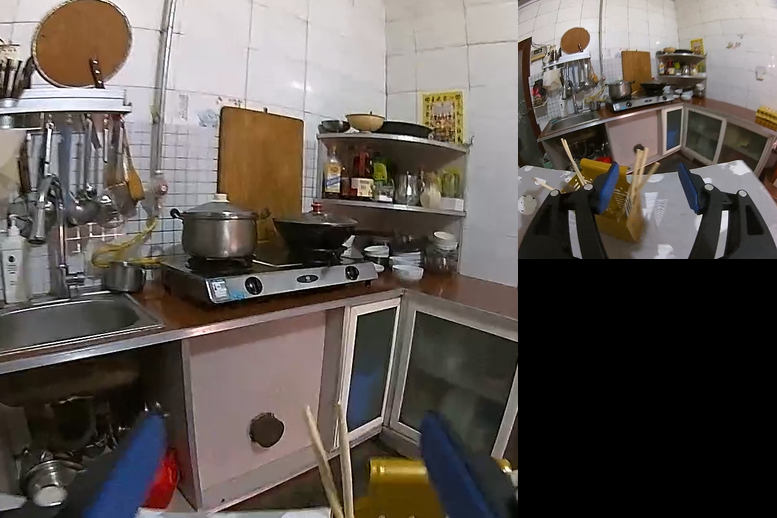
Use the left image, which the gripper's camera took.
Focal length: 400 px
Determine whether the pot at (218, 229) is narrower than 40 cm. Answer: yes
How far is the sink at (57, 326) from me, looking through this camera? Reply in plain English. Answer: In this image, the depth of the sink at (57, 326) is roughly 93.0 cm.
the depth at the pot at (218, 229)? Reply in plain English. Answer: The depth at the pot at (218, 229) is 117.0 cm.
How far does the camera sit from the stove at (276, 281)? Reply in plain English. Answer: Relative to the camera, the stove at (276, 281) sits at a depth of 119.5 cm.
